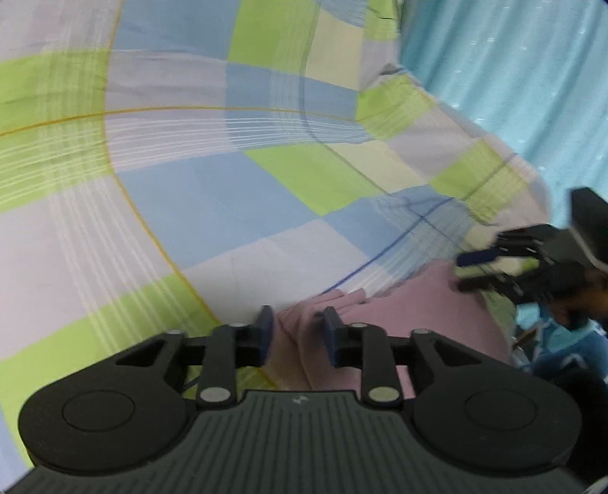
Operator: Of the point at x=440, y=25 and the checked bed sheet at pixel x=213, y=197, is the latter farther from the camera?
Robot: No
Operator: ok so the point at x=137, y=85 and the point at x=441, y=130, which one is further away from the camera in this shot
Robot: The point at x=441, y=130
Operator: Tell me which of the point at x=192, y=128 and the curtain at pixel x=517, y=74 is more distant from the lens.
Robot: The curtain at pixel x=517, y=74
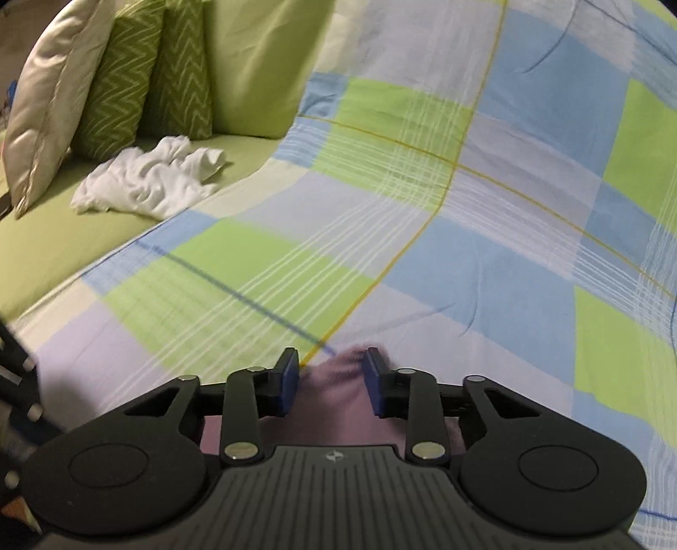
Operator: Of the point at x=242, y=99 and the bedspread at pixel x=466, y=212, is the latter farther from the camera?
Robot: No
Operator: ok so the point at x=419, y=421 and the crumpled white garment at pixel x=148, y=182, which one is further away from the camera in this shot
Robot: The crumpled white garment at pixel x=148, y=182
Operator: Tell me which of the point at x=336, y=181 and the point at x=85, y=376 is more distant from the lens.
Robot: The point at x=336, y=181
